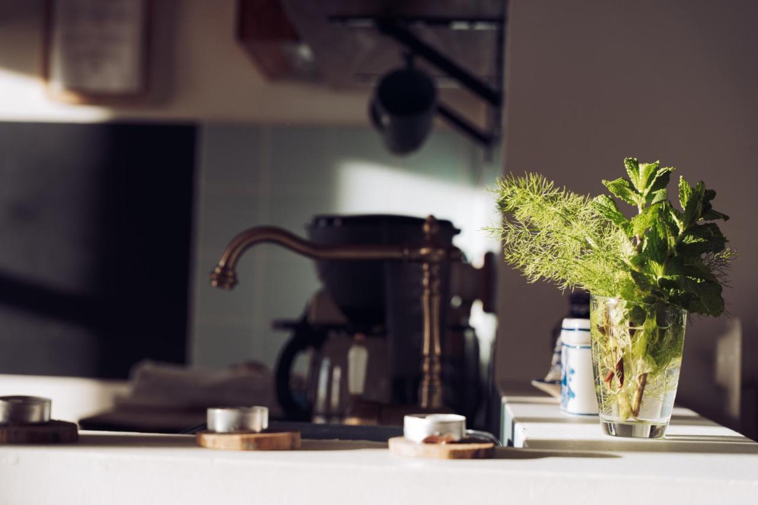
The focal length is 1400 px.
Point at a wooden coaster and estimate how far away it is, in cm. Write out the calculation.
Pixel: (442, 450)
Endpoints: (389, 447), (494, 452)
Span in the image = √((494 - 389)² + (452 - 447)²) = 105 px
Real span ≈ 6.9 cm
Distance from the camera = focal length × real span / span in the image = 1400 × 6.9 / 105 = 92.0 cm
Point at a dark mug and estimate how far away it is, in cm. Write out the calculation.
Pixel: (404, 109)
Endpoints: (398, 153), (409, 67)
Span in the image = √((409 - 398)² + (153 - 67)²) = 87 px
Real span ≈ 11.5 cm
Distance from the camera = focal length × real span / span in the image = 1400 × 11.5 / 87 = 185.1 cm
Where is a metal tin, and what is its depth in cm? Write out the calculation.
Pixel: (434, 427)
Endpoints: (402, 427), (465, 427)
Span in the image = 465 - 402 = 63 px
Real span ≈ 4.2 cm
Distance from the camera = focal length × real span / span in the image = 1400 × 4.2 / 63 = 93.3 cm
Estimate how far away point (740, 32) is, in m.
1.454
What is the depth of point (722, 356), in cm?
141.2
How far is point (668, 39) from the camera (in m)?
1.465
